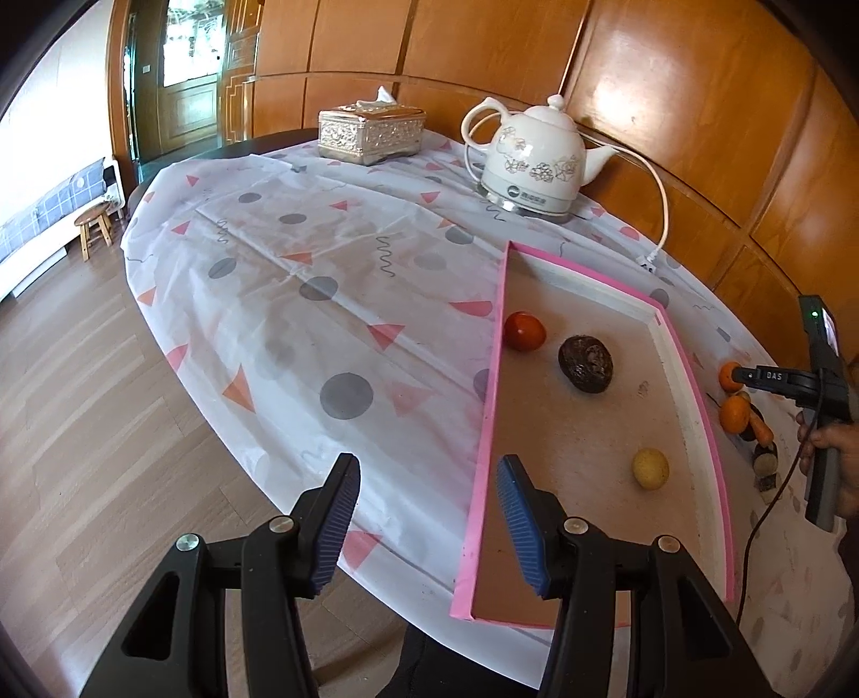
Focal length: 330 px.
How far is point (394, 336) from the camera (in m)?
0.225
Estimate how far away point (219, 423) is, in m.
0.188
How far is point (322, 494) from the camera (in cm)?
8.8
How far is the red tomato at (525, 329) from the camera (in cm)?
23.9
